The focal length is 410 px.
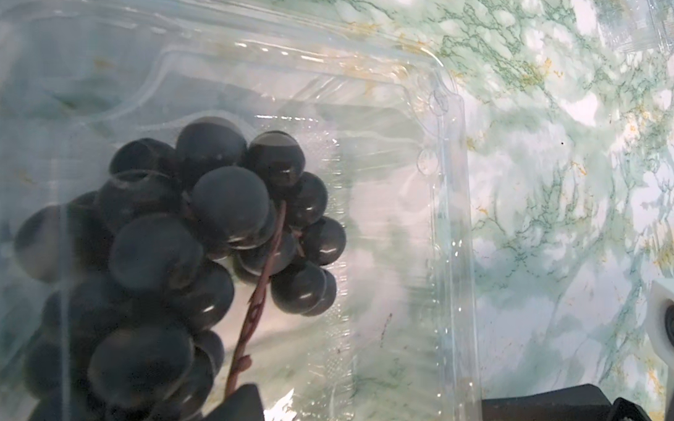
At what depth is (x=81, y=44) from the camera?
0.524 feet

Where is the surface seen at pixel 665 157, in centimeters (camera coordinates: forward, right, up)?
(41.9, 39.7, 5.8)

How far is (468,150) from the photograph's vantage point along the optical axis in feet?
0.807

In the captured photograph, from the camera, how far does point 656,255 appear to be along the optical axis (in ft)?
1.286

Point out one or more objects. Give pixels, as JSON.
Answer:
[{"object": "clear container", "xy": [408, 183]}]

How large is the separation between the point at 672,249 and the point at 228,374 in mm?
499

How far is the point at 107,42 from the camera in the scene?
0.163 metres

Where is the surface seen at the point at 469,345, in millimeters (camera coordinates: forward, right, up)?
(243, 80, -76)

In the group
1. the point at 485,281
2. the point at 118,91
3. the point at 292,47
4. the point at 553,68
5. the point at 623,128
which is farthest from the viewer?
the point at 623,128

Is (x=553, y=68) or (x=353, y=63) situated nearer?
(x=353, y=63)

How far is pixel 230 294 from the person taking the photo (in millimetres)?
145

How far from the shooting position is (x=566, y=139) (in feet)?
0.996

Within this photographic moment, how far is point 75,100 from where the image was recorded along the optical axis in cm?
15.9

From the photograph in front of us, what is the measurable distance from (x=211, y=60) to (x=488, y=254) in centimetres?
18.2

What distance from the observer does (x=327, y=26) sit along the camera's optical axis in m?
0.201

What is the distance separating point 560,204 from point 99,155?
0.929 ft

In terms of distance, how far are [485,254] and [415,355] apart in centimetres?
7.5

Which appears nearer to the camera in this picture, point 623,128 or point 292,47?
point 292,47
